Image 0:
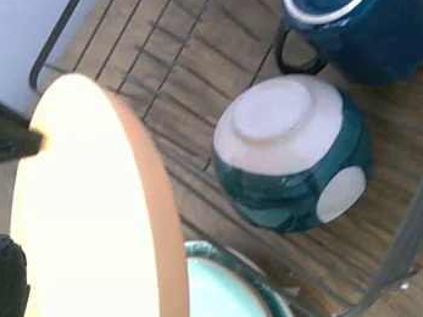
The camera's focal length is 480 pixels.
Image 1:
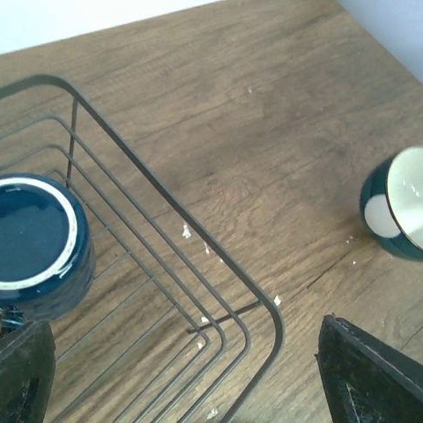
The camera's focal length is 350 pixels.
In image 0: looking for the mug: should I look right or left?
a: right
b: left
a
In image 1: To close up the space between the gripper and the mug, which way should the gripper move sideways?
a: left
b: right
a
